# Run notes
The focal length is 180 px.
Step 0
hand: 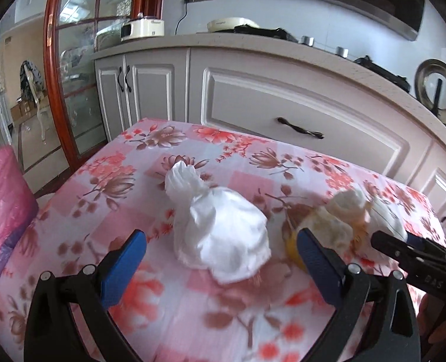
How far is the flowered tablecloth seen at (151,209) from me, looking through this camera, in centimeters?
18.5
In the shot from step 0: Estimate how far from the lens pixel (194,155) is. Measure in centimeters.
26.6
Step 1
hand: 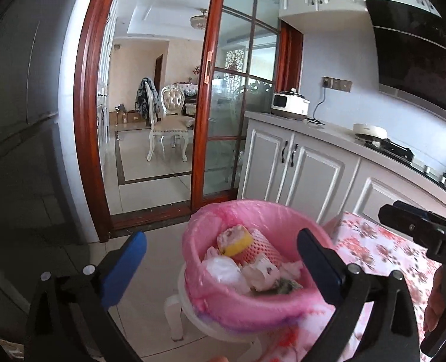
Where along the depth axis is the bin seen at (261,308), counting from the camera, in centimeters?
16.8
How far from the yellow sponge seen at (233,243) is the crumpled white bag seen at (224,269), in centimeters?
8.3
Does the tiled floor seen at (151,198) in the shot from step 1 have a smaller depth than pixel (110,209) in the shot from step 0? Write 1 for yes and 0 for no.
0
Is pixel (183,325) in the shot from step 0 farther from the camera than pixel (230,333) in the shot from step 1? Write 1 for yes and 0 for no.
0
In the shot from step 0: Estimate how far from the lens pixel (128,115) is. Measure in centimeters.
76.8
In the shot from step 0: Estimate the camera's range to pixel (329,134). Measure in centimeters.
38.5
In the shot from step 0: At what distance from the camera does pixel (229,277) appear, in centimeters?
11.3
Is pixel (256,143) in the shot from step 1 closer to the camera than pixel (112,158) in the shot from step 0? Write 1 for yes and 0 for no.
0
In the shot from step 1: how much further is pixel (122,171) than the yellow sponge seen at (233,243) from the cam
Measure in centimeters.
159.4
